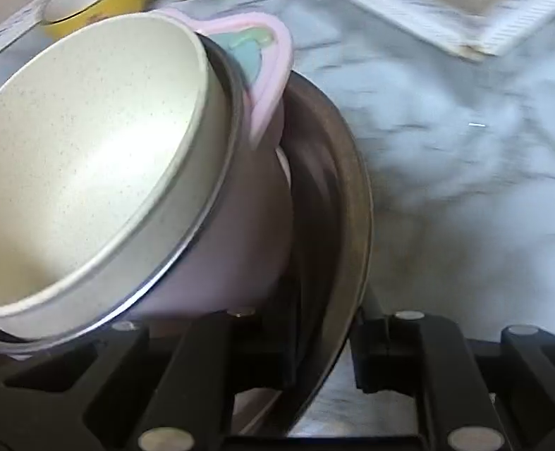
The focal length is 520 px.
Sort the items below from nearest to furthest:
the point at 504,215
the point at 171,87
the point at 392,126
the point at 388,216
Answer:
the point at 171,87, the point at 504,215, the point at 388,216, the point at 392,126

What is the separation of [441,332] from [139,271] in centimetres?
6.5

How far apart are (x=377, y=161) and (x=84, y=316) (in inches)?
10.86

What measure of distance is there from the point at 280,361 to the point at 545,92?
1.091 ft

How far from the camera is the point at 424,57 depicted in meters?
0.357

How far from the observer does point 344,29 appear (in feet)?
1.454

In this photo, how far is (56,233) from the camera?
0.176m

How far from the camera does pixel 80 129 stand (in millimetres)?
177

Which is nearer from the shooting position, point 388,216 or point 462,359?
point 462,359

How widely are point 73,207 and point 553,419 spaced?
0.164 meters

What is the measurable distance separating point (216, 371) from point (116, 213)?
0.357 feet

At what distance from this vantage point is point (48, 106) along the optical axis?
0.173 m

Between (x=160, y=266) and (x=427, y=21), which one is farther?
(x=427, y=21)

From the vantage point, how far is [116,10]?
518mm

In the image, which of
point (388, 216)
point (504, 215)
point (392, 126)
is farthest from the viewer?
point (392, 126)

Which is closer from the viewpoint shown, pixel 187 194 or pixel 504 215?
pixel 187 194

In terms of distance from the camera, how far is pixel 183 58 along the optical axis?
0.481ft

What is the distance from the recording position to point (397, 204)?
0.331m

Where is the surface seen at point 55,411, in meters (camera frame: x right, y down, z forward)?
(-0.030, 0.026, 0.064)

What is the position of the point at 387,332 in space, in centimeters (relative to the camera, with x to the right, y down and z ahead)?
(2.2, 2.2, 10.2)

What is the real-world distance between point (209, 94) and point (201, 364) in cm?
6.9

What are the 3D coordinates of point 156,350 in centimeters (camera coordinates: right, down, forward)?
(-2.2, 2.3, 9.3)

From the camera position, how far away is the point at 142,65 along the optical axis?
161 millimetres
